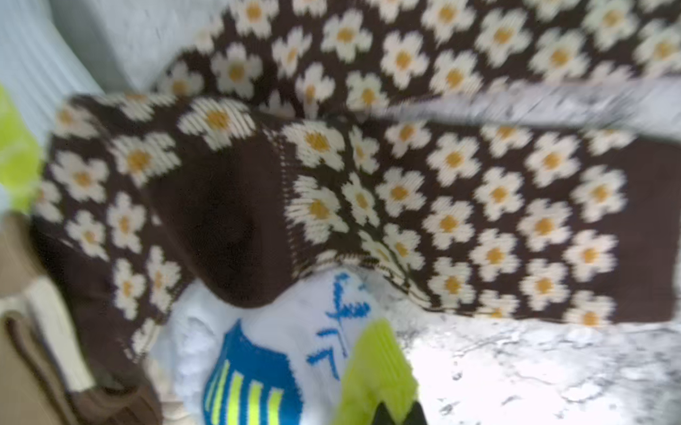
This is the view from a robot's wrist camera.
So how far away from us is the spot at pixel x=604, y=332 in this picture? (Unit: inches) Just the number.
5.5
Give me the range from the camera to the spot at pixel x=435, y=340. (Unit: inches) Just the number.
6.2
How far does the camera sit from the cream brown-banded sock at x=6, y=333? (Unit: inches) Just the number.
6.2
Work out which of the spot at pixel x=68, y=394 and the spot at pixel x=536, y=61 is closer to the camera.
spot at pixel x=536, y=61
For this image, is the spot at pixel x=656, y=366 less than 10 in away from the camera? (Y/N)
Y.
Along the viewing direction, how far away is the spot at pixel x=521, y=304? (Unit: inches) Just the number.
5.7
How far into the scene is the spot at pixel x=473, y=212, counting from the camera? (Unit: inches) Just the number.
5.7
